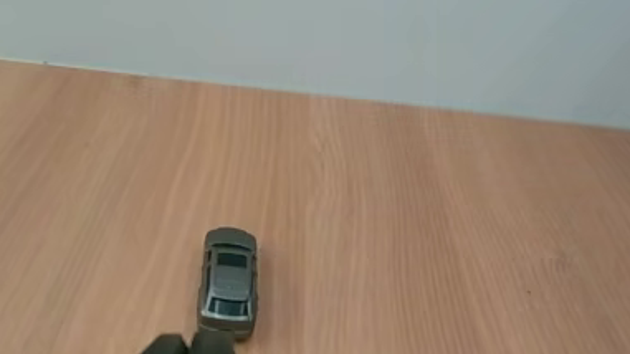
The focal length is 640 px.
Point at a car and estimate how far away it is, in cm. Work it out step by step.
Pixel: (230, 248)
Edge pixels: (201, 279), (256, 284)
Size in pixels = √((256 − 201)² + (284 − 279)²) = 55 px
True size ≈ 2.4 cm
Depth = focal length × true size / size in pixels = 640 × 2.4 / 55 = 27.9 cm
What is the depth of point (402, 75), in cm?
47.2
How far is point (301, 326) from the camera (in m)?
0.296
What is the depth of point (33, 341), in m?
0.275
